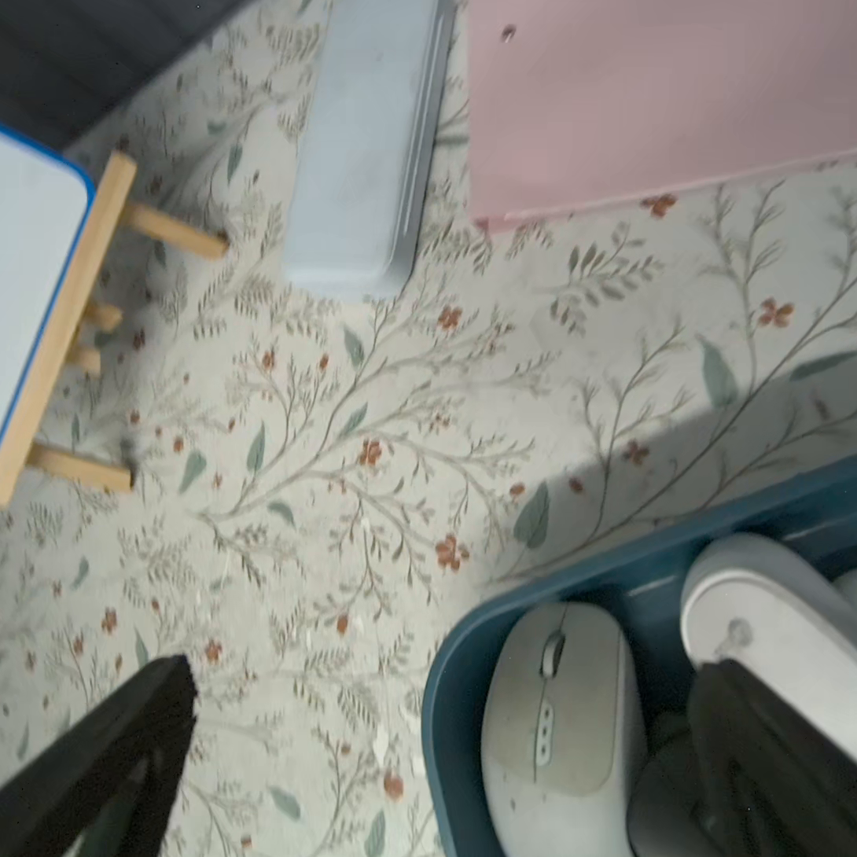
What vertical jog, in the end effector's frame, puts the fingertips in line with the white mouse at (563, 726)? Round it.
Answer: 5 inches down.
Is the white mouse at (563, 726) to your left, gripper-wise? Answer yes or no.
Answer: No.
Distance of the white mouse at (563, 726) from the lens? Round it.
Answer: 8 inches.
